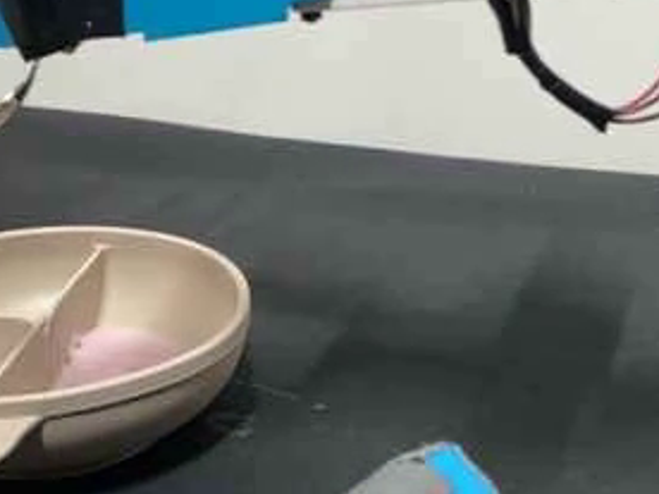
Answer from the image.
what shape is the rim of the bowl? The rim is rounded.
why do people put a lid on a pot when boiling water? The lid traps heat so the water boils faster.
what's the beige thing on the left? It's a bowl with dividers inside, partly cut off by the left edge.
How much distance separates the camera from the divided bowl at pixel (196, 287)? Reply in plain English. Close to 0.479 m.
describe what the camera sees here A beige sectioned bowl with something pink in it sits on a dark surface, with blue and black equipment and some wires at the top and a grey and blue object at the bottom edge against a pale background.
